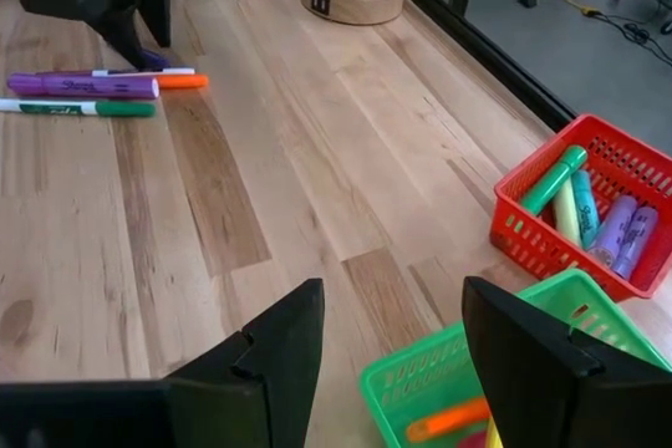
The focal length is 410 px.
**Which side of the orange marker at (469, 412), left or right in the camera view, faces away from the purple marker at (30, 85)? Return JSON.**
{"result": "right"}

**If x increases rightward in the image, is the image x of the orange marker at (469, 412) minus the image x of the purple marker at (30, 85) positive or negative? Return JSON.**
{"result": "positive"}

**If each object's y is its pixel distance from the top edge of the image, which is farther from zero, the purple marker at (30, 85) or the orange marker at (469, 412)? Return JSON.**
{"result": "the orange marker"}

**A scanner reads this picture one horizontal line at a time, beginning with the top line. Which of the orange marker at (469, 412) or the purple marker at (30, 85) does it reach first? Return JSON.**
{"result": "the purple marker"}

